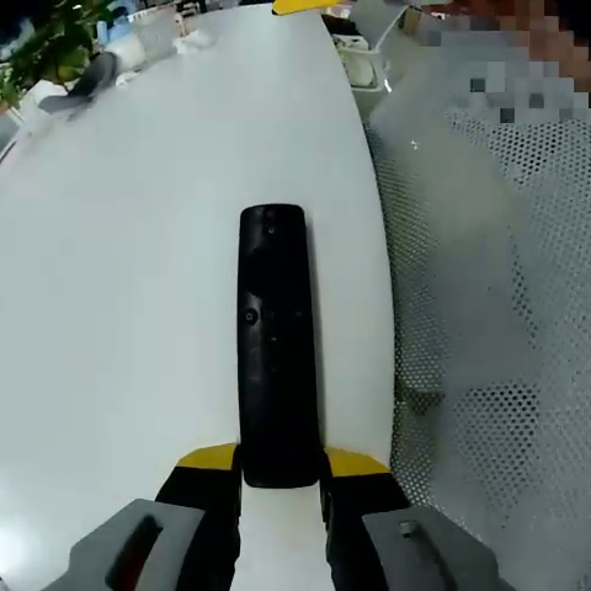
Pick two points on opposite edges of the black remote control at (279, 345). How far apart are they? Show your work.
Physical size ≈ 3.3 cm
Edge pixels: (238, 347), (313, 345)
Apparent size = √((313 - 238)² + (347 - 345)²) = 75 px
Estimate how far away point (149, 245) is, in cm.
15.2
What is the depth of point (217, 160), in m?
0.168
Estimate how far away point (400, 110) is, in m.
0.141
